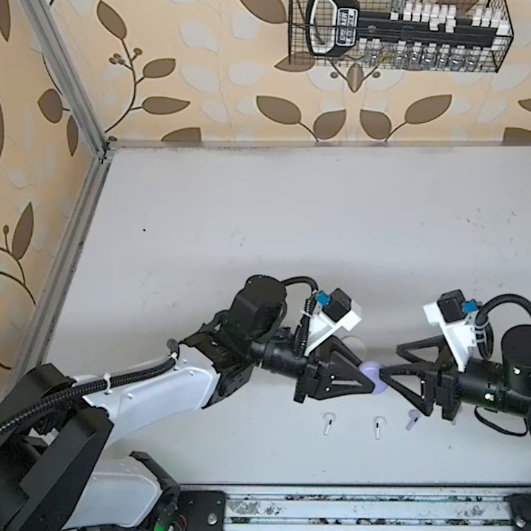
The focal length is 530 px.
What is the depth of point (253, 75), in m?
1.113
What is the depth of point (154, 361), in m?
0.572
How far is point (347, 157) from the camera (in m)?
1.214
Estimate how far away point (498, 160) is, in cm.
121.5
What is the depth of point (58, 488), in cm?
42.3
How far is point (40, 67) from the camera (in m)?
1.060
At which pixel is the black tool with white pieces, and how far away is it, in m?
(337, 22), 0.847 m
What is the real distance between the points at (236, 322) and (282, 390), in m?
0.113
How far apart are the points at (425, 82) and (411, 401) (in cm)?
69.2
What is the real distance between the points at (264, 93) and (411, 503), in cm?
81.4
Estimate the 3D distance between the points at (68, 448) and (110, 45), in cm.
84.0
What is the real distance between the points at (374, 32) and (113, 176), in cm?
68.1
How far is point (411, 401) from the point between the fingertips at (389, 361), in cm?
6.9
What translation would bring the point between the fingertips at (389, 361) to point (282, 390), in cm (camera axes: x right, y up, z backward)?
-14.4, -3.1, 2.4
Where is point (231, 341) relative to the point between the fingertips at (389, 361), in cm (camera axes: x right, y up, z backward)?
-20.8, 3.7, 3.9
